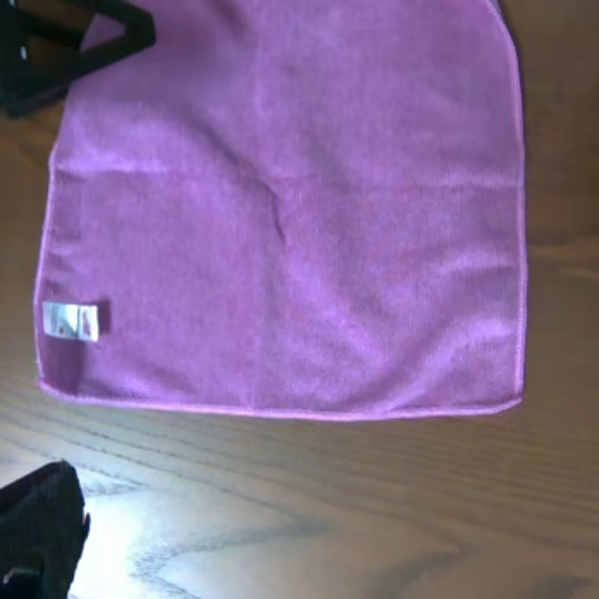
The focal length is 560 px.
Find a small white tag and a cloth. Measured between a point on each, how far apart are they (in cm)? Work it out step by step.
Small white tag: at (67, 319), depth: about 33.9 cm
Cloth: at (286, 224), depth: about 34.5 cm
Offset in the image plane: about 14.5 cm
Depth offset = 34.5 - 33.9 = 0.6 cm
Straight-line distance = sqrt(offset in the image plane^2 + depth offset^2) = sqrt(14.5^2 + 0.6^2) = 14.5 cm
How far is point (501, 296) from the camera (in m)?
0.34
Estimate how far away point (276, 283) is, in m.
0.34
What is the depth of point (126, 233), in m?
0.34
